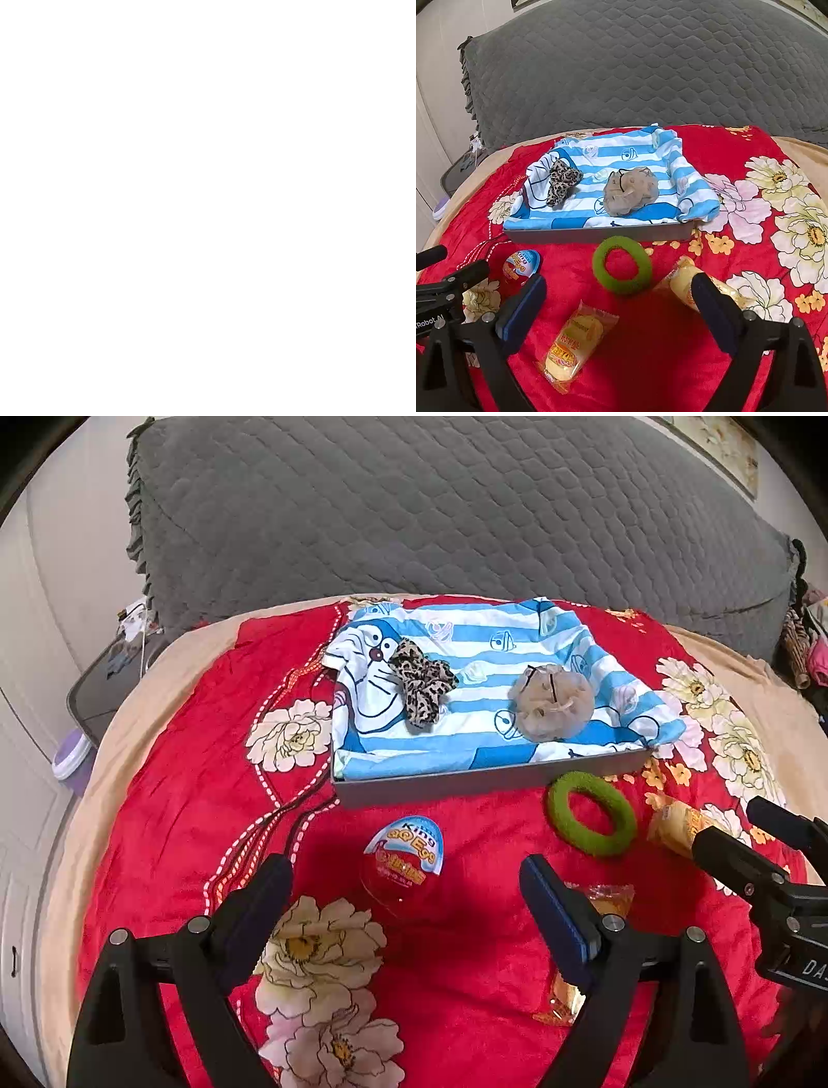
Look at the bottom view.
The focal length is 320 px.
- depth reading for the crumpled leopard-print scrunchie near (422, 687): 293 mm
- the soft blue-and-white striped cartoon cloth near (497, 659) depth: 372 mm
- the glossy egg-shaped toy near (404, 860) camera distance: 200 mm
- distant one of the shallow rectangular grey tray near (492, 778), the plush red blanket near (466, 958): the shallow rectangular grey tray
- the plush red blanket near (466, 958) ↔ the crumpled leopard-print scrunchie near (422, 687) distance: 232 mm
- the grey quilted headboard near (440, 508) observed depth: 442 mm
